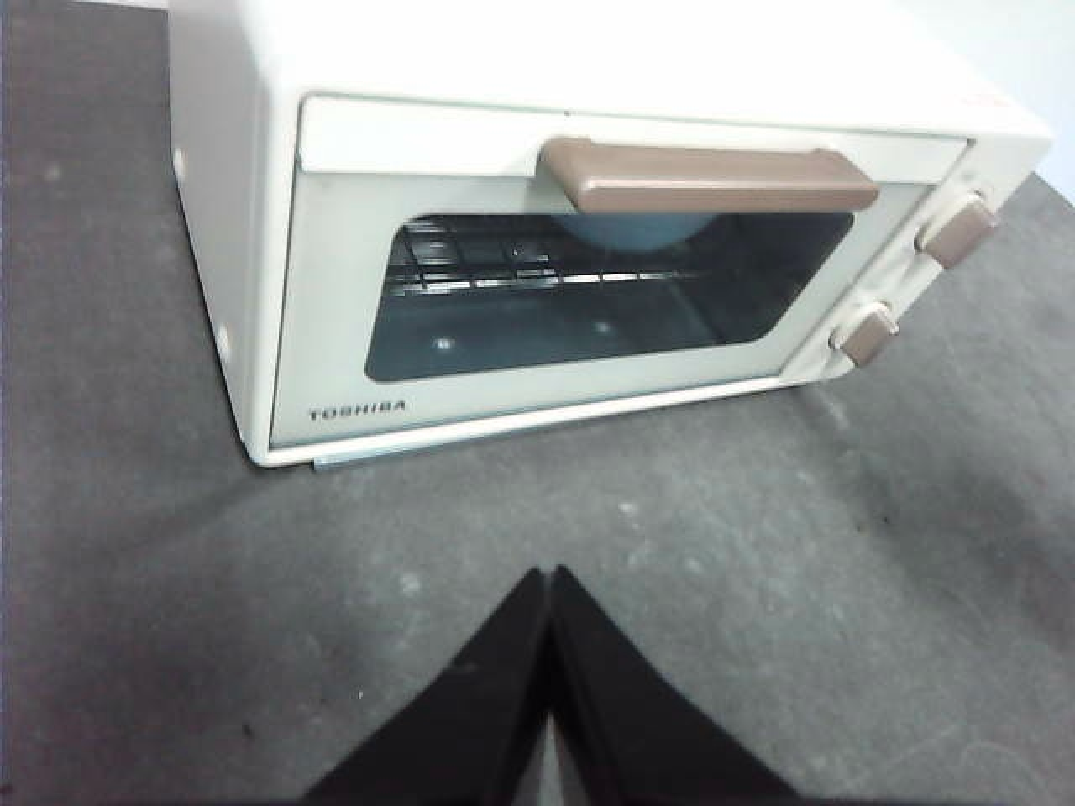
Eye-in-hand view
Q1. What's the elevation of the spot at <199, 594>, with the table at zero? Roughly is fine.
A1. 0.00 m

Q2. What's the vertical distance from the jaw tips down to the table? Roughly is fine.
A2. 0.21 m

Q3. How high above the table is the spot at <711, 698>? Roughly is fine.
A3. 0.00 m

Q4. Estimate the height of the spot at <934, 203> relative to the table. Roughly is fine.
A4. 0.17 m

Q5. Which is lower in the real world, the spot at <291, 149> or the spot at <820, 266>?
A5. The spot at <820, 266>

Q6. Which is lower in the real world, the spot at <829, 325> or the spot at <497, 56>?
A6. The spot at <829, 325>

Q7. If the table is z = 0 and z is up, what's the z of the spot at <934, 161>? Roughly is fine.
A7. 0.19 m

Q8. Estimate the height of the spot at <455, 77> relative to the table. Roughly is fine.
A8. 0.21 m

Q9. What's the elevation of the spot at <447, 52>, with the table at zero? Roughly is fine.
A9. 0.21 m

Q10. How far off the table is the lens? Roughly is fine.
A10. 0.31 m

